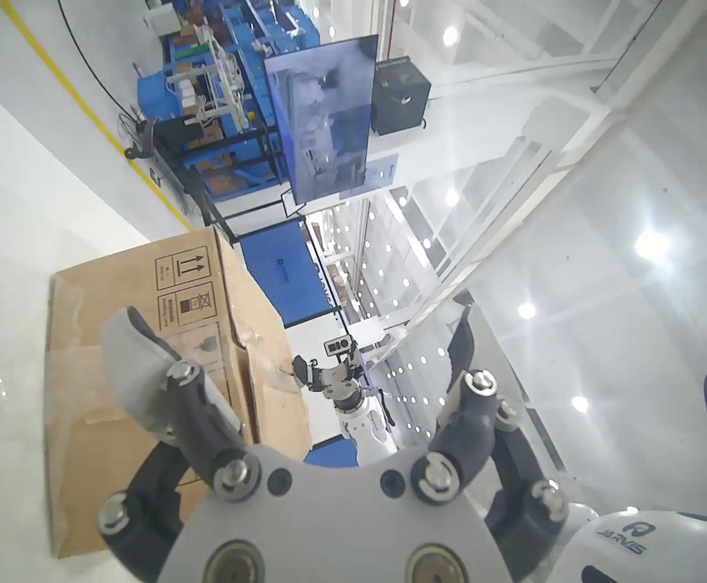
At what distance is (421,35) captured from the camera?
380.2 cm

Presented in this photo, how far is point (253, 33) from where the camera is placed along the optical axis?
3457mm

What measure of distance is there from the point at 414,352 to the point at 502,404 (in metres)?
7.182

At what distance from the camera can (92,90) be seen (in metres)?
1.430

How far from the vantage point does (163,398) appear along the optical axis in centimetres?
8.0

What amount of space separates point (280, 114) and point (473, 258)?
4284 millimetres

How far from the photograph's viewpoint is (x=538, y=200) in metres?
4.201

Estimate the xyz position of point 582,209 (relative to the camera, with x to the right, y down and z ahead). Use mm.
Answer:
(3556, -1262, 3630)

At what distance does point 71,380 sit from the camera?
20.1 centimetres

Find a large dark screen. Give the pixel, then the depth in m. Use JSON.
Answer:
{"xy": [326, 116], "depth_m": 2.089}

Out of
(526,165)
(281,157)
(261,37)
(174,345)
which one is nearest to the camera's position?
(174,345)

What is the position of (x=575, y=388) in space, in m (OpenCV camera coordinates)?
(3.569, 1.380, 3.754)

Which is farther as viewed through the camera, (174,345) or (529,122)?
(529,122)

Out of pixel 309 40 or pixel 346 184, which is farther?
pixel 309 40

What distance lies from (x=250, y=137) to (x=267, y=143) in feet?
0.482

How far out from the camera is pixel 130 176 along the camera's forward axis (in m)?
1.632

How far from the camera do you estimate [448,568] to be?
4.3cm

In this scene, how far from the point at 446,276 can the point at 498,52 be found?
11.777ft
